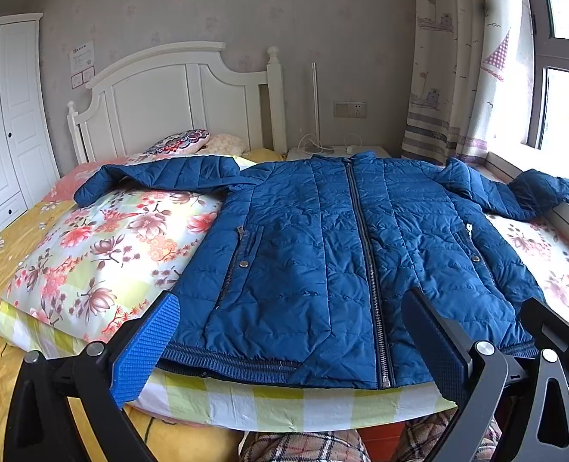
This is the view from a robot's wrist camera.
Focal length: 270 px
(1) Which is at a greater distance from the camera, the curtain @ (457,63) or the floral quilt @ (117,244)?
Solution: curtain
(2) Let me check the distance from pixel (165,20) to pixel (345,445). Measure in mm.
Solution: 1888
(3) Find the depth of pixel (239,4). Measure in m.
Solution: 1.014
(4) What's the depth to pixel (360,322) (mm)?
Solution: 262
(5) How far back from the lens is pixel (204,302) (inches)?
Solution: 12.4
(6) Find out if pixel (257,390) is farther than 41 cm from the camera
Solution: no
